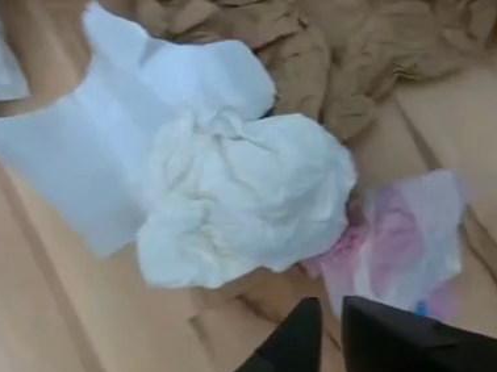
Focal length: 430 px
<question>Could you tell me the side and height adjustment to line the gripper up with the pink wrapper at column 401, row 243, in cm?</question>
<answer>2.6 to the right, 0.6 up</answer>
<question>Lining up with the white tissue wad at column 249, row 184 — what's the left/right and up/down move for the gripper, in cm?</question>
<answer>2.2 to the left, 2.8 up</answer>
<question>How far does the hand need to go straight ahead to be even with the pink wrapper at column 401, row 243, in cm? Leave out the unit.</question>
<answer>3.4</answer>
